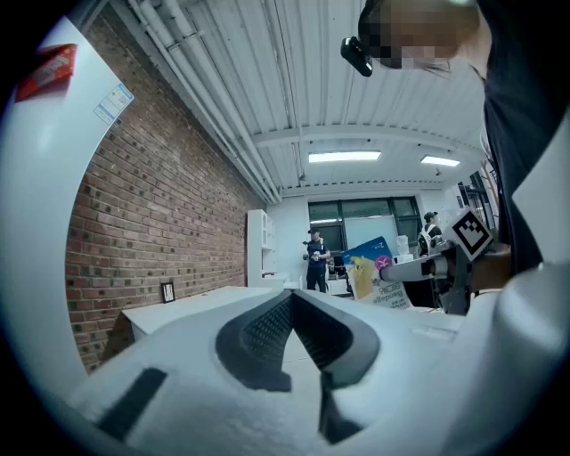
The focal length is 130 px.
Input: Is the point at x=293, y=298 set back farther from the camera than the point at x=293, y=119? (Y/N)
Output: N
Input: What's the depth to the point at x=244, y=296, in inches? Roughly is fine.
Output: 46in
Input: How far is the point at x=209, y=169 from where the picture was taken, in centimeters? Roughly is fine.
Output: 142cm
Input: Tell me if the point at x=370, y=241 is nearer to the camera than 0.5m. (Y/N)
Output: Y
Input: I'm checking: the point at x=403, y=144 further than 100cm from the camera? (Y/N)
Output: Y
